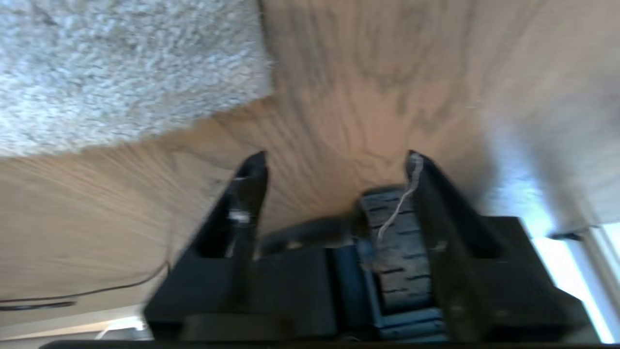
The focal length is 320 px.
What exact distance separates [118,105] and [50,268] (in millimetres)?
504

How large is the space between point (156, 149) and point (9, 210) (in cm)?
18.2

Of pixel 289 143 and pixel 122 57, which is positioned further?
pixel 289 143

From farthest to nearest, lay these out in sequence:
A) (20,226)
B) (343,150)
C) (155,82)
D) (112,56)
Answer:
(20,226) → (343,150) → (155,82) → (112,56)

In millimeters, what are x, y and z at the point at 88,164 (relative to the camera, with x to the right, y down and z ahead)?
(-187, -12, 262)

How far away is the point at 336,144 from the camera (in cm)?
30.6

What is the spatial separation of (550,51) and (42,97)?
0.332m

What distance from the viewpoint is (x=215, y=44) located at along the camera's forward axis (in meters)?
0.165

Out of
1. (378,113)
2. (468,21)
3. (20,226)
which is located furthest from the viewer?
(20,226)

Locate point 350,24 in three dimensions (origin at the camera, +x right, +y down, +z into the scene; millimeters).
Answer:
(23, -89, 180)

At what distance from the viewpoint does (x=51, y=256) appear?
0.460m

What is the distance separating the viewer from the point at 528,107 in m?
0.302

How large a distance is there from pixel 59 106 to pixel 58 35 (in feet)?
0.167

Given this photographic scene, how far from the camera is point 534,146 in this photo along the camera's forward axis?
39.6cm

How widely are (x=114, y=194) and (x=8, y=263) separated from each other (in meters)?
0.304

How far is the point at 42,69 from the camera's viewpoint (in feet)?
0.488

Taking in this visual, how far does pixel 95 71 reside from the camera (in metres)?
0.156

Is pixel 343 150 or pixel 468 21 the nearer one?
pixel 468 21

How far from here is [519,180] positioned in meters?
0.509

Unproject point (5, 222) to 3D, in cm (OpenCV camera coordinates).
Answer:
(-32.4, 4.7, 32.9)

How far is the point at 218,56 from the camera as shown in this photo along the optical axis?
0.172m

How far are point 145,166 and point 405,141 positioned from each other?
253 mm

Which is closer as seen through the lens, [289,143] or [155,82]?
[155,82]
